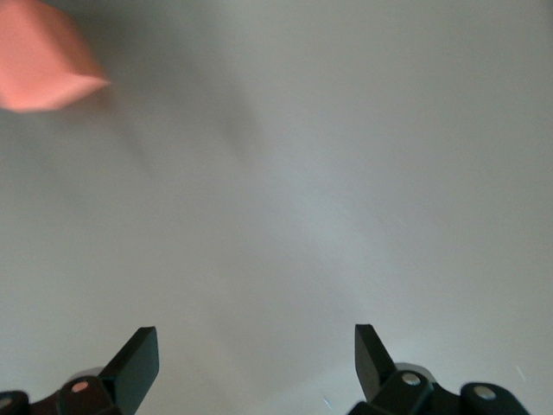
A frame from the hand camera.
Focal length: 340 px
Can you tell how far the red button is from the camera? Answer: Not in view
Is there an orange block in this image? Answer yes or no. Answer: Yes
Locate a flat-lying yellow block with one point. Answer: No flat-lying yellow block visible
